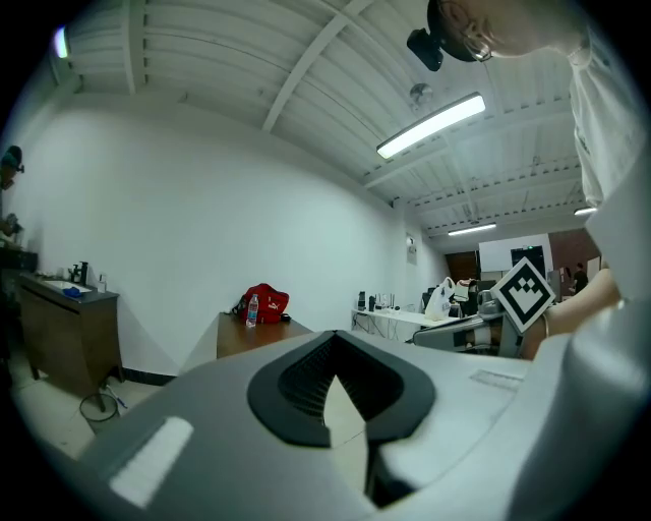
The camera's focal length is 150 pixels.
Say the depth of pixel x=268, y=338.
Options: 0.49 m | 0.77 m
0.77 m
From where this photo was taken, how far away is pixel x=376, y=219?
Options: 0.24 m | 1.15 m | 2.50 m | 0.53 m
2.50 m
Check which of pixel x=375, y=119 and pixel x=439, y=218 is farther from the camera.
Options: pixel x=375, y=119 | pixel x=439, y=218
pixel x=439, y=218
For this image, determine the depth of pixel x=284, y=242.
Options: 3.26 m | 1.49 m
1.49 m
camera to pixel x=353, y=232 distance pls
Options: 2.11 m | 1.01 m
2.11 m
